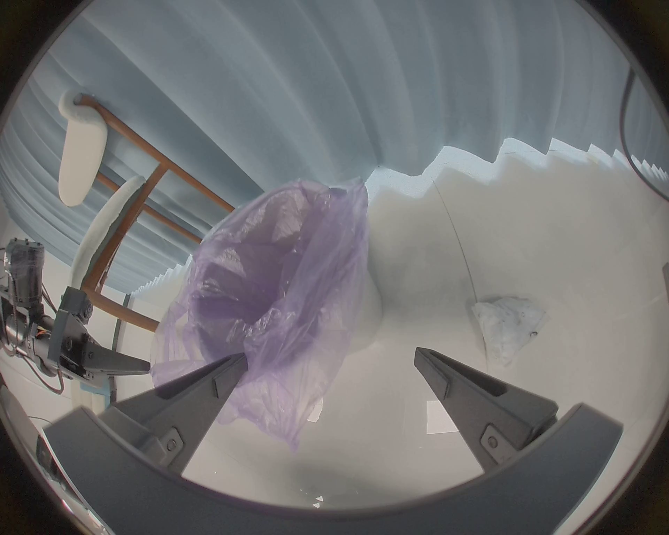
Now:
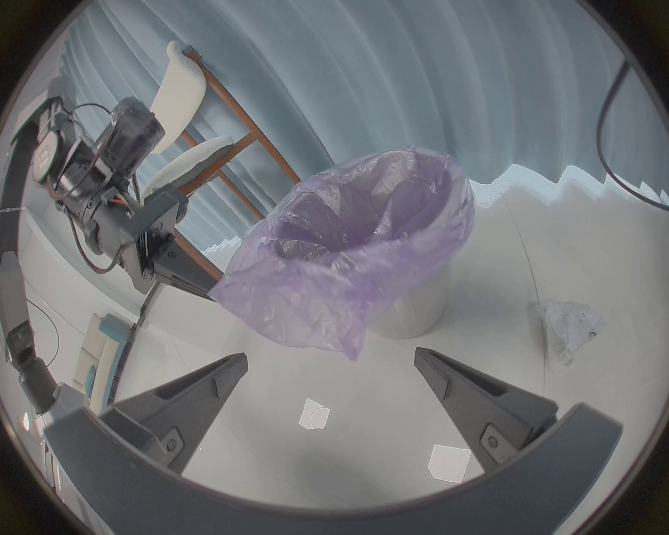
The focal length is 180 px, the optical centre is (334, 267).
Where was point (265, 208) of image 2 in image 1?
[199, 231]
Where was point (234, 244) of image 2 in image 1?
[179, 271]
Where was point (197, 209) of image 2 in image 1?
[133, 247]
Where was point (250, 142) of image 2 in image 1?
[161, 174]
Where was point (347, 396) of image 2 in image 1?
[311, 414]
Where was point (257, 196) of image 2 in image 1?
[187, 221]
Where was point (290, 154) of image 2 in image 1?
[206, 177]
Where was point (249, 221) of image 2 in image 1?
[187, 247]
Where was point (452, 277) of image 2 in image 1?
[387, 285]
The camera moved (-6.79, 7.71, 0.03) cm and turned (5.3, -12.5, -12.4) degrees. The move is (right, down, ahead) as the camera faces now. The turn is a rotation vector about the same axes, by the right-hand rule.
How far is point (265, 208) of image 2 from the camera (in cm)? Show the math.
Match in image 1: (199, 231)
Lens distortion: too large to triangulate
Depth ≈ 78.3 cm
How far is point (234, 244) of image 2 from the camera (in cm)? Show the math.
Match in image 1: (179, 271)
Lens distortion: too large to triangulate
Depth ≈ 97.6 cm
